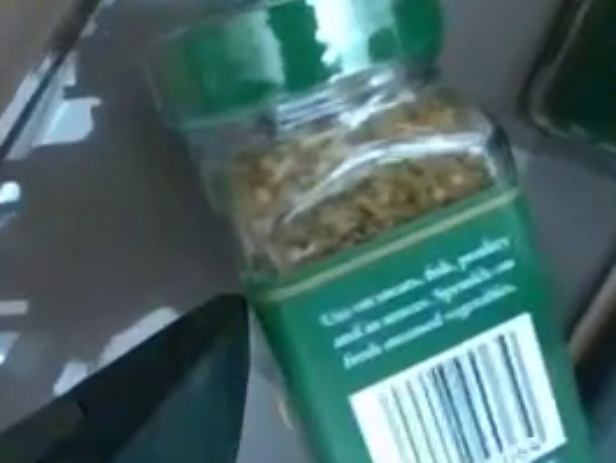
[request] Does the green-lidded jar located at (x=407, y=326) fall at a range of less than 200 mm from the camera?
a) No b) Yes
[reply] b)
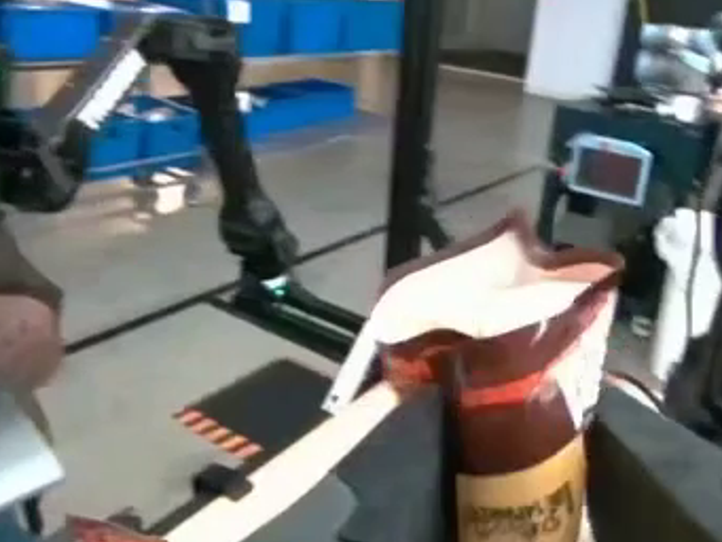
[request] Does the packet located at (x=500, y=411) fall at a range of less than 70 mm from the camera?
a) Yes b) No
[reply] b)
